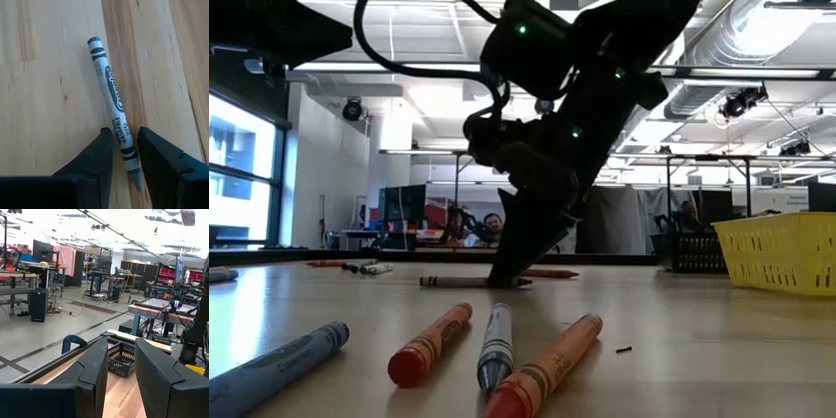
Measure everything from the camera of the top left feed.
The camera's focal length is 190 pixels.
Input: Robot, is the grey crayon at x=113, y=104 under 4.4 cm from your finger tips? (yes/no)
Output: yes
